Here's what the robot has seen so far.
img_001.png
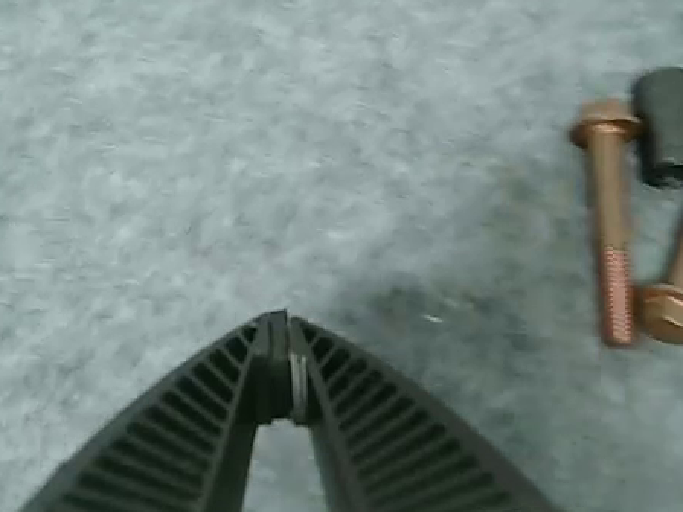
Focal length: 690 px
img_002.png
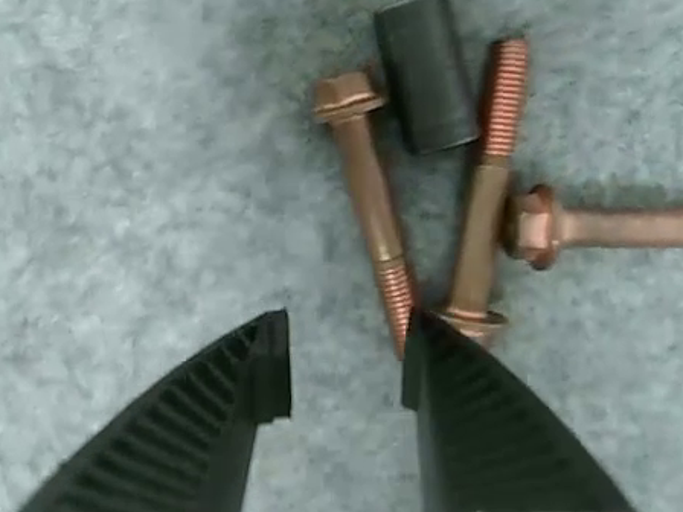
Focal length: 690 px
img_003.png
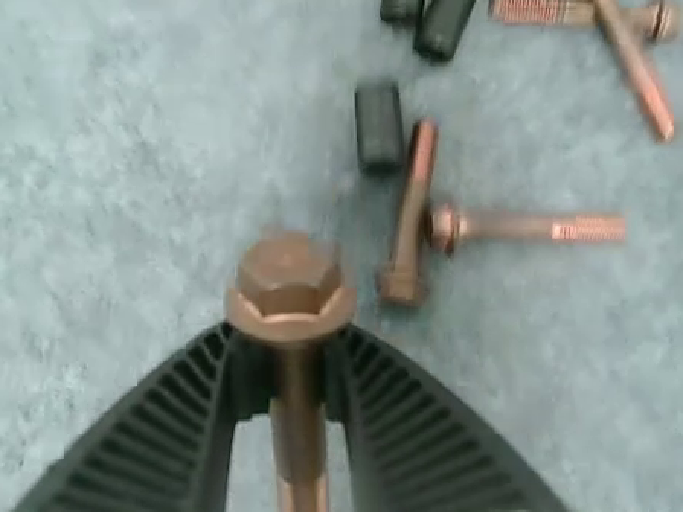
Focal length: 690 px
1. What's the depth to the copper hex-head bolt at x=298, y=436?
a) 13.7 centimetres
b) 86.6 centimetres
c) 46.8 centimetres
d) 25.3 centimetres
a
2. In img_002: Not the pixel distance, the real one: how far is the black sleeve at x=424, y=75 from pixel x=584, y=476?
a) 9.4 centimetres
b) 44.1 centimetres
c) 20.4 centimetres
a
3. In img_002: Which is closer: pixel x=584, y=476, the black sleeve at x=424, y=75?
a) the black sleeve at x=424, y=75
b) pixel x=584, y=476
b
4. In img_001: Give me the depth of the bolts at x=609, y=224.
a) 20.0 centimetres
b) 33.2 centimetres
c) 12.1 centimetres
a
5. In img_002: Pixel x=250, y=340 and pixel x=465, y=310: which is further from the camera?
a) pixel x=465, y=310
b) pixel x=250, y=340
a
